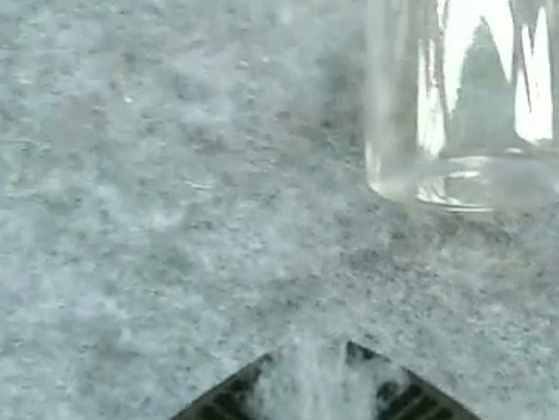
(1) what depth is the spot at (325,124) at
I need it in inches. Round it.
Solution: Approx. 6 inches
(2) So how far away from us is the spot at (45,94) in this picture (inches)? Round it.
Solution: Approx. 7 inches
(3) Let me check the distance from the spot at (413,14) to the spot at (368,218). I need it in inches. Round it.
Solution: Approx. 2 inches
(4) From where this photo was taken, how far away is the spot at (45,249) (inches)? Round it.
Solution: Approx. 6 inches
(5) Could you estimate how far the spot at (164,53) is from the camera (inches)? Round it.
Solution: Approx. 7 inches
